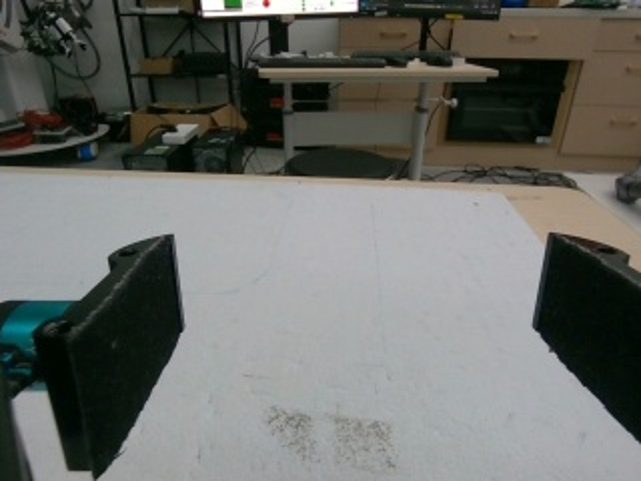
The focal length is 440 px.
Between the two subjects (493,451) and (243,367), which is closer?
(493,451)

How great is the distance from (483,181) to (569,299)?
2506 millimetres

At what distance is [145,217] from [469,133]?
2.528 m

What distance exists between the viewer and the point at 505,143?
2.573m

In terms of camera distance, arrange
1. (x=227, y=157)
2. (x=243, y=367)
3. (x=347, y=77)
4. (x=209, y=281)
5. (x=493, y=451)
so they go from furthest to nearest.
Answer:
(x=227, y=157)
(x=347, y=77)
(x=209, y=281)
(x=243, y=367)
(x=493, y=451)

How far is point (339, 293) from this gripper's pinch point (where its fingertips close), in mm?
153

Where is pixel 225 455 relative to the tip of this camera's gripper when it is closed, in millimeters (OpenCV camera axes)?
(-43, 76, 52)

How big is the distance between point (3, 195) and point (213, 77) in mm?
2924

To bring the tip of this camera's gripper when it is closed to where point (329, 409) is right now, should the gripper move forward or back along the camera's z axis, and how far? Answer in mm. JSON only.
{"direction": "forward", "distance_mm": 72}

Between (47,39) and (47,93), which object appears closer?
(47,39)

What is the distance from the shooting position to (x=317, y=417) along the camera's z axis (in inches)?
7.13

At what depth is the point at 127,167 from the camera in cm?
157.5

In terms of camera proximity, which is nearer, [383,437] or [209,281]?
[383,437]

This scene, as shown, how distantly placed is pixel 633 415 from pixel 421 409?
0.120m

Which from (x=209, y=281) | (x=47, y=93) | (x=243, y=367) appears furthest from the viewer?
(x=47, y=93)

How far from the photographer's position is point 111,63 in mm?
3087

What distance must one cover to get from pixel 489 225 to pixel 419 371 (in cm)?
18.7

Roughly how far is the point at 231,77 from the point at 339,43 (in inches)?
33.01

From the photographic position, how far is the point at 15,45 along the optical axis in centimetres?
235.9

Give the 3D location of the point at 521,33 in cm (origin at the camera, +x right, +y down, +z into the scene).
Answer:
(104.0, -107.3, 225.2)

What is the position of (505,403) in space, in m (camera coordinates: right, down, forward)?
(0.080, 0.071, 0.189)

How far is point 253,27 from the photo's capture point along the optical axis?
2.947m

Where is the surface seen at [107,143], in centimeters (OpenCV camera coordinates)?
(-152.6, -69.5, 307.4)

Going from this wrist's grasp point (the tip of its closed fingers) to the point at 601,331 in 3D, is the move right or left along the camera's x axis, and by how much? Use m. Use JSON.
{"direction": "right", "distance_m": 0.045}

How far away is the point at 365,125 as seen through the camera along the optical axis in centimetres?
189.4

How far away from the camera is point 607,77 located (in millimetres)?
2313

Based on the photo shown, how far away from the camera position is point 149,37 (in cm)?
310.7
